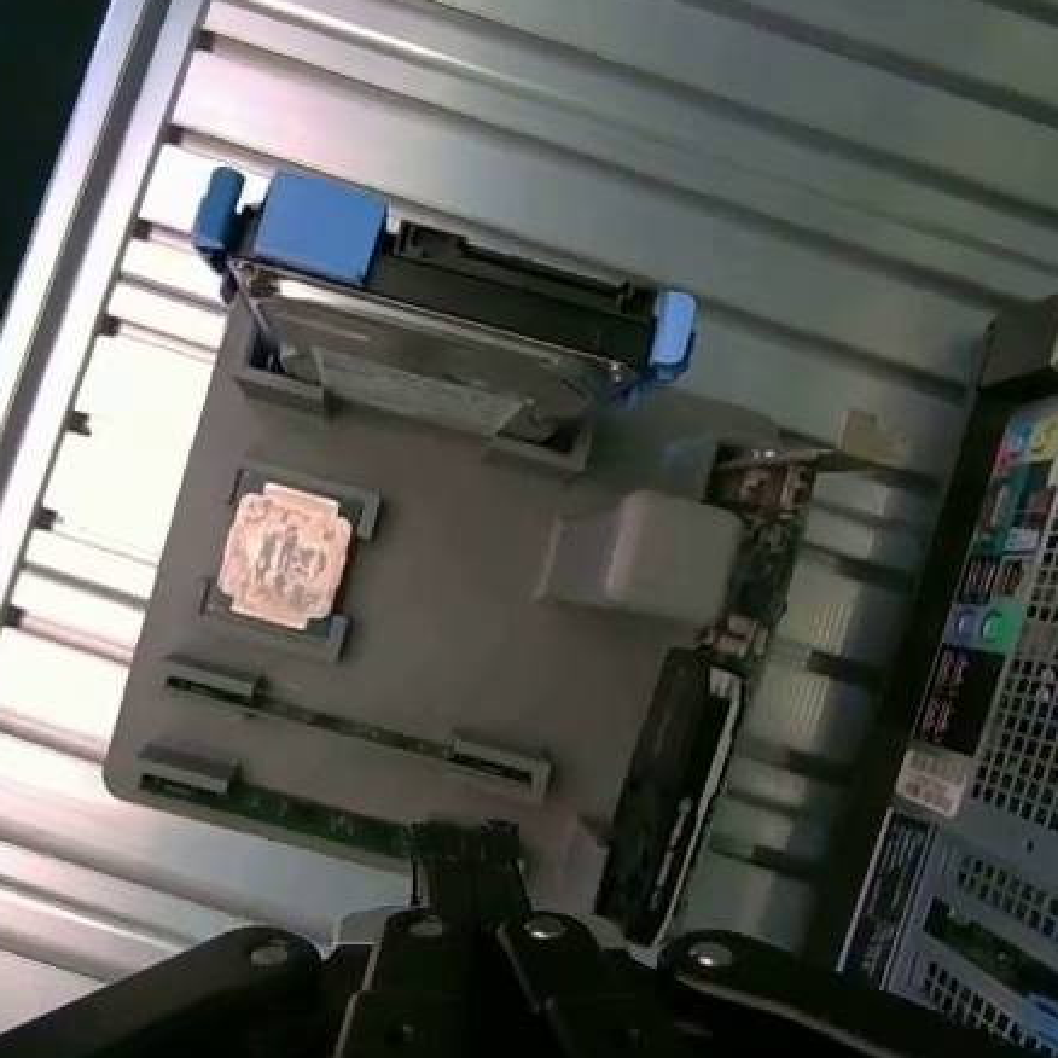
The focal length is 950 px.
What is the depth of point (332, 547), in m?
0.349
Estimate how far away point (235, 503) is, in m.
0.351
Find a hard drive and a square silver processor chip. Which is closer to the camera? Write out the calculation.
Hard drive: pixel (411, 322), depth ~ 22.0 cm
Square silver processor chip: pixel (288, 539), depth ~ 34.8 cm
Comparison: 22.0 < 34.8
Closer to the camera: hard drive
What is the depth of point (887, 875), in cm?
35.2
